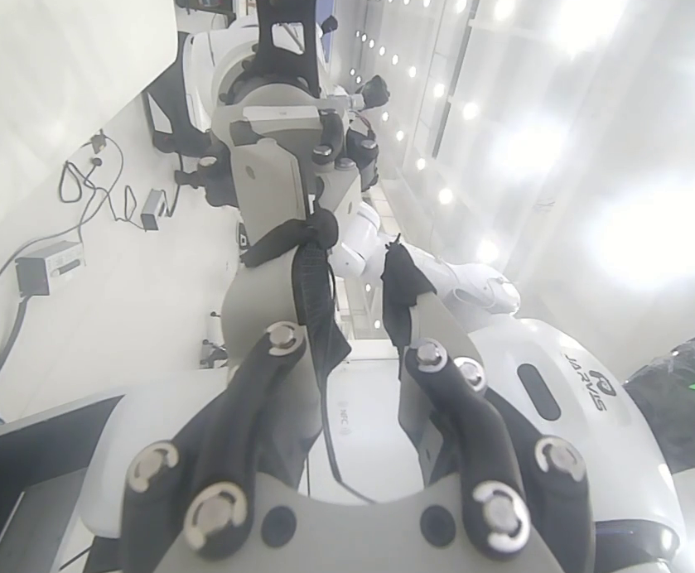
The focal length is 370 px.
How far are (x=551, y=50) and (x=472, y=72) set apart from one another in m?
1.325

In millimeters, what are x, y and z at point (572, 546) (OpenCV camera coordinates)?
(38, 43, 63)

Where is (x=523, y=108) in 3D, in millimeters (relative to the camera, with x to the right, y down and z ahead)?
(2268, -2313, 4468)

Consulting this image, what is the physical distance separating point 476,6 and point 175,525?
6672mm

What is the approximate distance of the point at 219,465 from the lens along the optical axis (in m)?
0.071

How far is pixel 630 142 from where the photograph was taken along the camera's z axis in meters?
3.507

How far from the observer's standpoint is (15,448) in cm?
52.7

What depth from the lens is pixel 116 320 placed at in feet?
6.461

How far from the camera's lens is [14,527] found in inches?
21.21

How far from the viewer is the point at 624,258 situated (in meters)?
3.698

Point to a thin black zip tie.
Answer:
(328, 438)

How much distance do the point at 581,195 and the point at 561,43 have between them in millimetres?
1783

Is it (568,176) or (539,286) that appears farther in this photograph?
(539,286)

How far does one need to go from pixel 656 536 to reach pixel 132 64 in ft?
2.651

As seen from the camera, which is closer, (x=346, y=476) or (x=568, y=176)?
(x=346, y=476)

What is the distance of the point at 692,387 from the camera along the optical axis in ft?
1.605

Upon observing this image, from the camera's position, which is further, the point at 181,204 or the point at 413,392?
the point at 181,204

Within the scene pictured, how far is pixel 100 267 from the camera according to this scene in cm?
179.3
